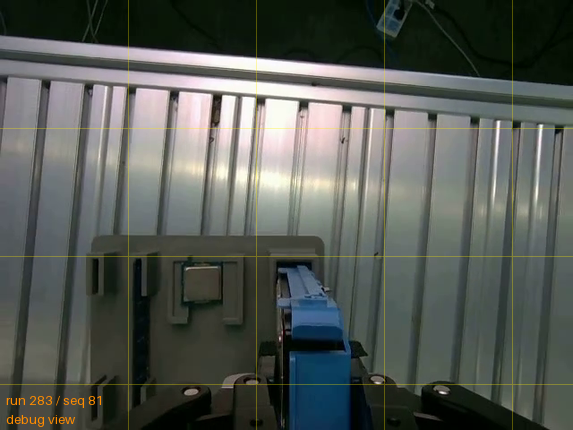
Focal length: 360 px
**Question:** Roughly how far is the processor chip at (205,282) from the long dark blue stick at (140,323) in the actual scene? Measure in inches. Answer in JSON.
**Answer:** {"answer_in": 2.5}

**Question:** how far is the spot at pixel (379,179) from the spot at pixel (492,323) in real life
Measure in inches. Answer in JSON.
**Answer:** {"answer_in": 6.6}

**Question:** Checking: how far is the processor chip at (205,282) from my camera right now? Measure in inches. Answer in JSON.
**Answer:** {"answer_in": 12.0}

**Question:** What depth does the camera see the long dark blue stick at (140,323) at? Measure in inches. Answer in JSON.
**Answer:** {"answer_in": 11.7}

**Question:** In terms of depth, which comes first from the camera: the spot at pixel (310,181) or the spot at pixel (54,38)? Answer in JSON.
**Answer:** {"answer": "spot at pixel (310,181)"}

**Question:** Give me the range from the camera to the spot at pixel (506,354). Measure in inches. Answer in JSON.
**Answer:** {"answer_in": 12.7}

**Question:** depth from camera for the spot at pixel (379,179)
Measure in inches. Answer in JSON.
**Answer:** {"answer_in": 12.9}

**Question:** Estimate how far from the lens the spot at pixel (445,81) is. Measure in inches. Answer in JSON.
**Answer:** {"answer_in": 12.8}

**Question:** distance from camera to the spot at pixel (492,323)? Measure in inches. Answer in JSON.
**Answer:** {"answer_in": 12.7}

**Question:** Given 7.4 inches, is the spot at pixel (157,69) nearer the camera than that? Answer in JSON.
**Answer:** {"answer": false}

